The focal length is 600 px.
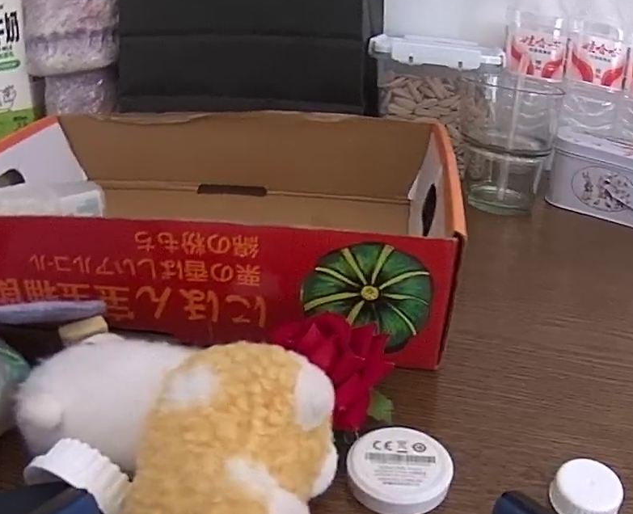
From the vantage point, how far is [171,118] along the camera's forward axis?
486 mm

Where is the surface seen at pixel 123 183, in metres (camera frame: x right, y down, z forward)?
(-0.171, -0.070, 0.517)

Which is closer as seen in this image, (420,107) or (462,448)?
(462,448)

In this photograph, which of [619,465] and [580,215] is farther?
[580,215]

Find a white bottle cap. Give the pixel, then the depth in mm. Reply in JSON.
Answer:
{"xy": [586, 490], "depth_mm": 203}

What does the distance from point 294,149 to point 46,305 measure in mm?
275

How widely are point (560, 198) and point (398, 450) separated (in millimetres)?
371

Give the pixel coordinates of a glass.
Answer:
[509,145]

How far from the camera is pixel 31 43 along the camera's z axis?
1.958ft

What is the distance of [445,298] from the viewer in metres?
0.27

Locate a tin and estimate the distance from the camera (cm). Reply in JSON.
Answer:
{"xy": [606, 182], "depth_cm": 48.8}

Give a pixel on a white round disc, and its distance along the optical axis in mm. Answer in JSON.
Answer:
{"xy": [400, 469], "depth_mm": 215}

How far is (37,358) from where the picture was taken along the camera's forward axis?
28.4cm

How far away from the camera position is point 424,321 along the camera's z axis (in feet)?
0.90

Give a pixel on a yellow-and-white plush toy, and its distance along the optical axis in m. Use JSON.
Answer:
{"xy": [222, 481], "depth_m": 0.148}

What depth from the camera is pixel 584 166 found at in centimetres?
49.4

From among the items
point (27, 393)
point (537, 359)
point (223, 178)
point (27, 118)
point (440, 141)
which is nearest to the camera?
point (27, 393)

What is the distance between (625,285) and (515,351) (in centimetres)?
14.1

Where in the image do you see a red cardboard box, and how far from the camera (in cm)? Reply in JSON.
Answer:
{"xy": [166, 279], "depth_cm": 28.3}

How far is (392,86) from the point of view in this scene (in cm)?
53.8

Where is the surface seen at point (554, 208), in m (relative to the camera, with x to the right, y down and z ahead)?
(0.214, -0.049, 0.515)

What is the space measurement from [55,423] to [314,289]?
0.13m

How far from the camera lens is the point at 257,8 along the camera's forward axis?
53.8cm
